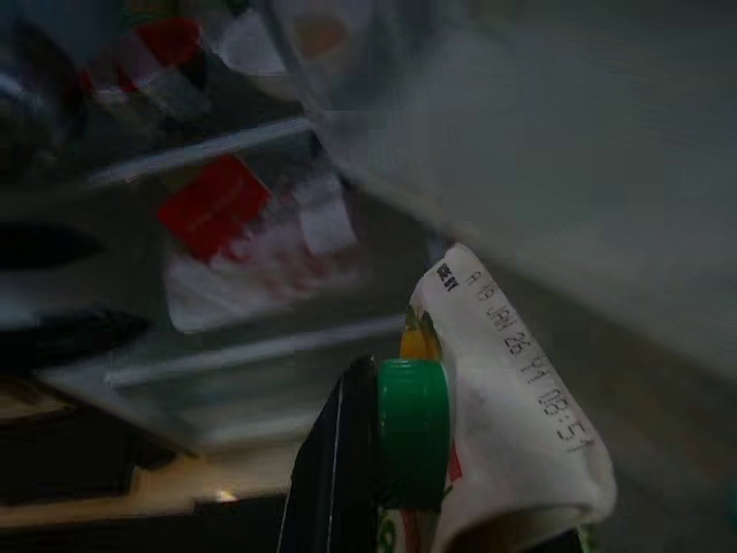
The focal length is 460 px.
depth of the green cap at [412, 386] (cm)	8.0
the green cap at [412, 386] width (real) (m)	0.012
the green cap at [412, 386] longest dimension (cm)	2.5
